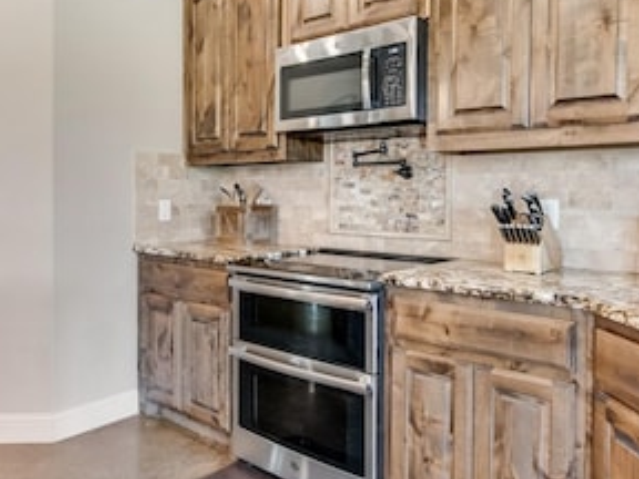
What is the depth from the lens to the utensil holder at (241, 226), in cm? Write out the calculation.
Opposite edges: (211, 223), (278, 223)
Actual span across the line of sight ≈ 39.5 cm
Span in the image = 278 - 211 = 67 px
Focal length ≈ 590 px
Depth = focal length × actual span / span in the image = 590 × 39.5 / 67 = 347.8 cm
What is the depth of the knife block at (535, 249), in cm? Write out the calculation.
Opposite edges: (502, 251), (562, 251)
Actual span across the line of sight ≈ 21.9 cm
Span in the image = 562 - 502 = 60 px
Depth = focal length × actual span / span in the image = 590 × 21.9 / 60 = 215.3 cm
